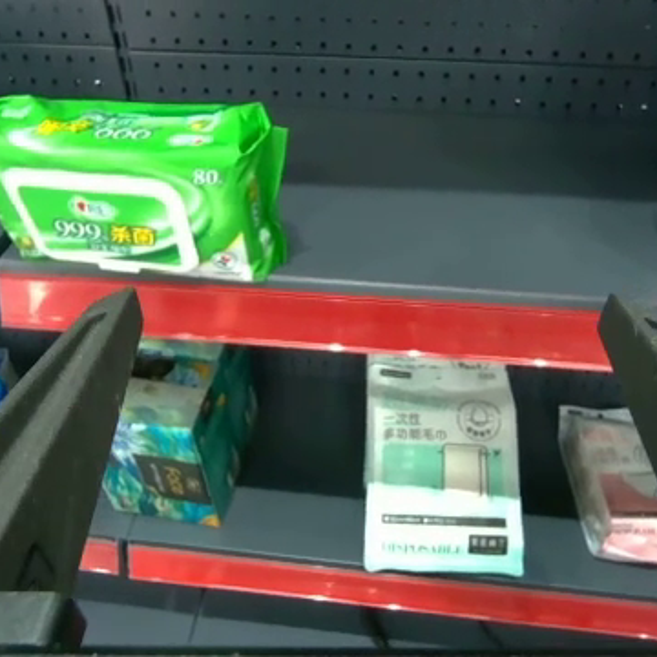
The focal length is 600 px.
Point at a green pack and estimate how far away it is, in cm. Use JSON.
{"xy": [130, 185], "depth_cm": 32.4}
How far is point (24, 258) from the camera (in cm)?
38.5
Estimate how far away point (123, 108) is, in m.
0.360
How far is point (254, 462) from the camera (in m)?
0.728
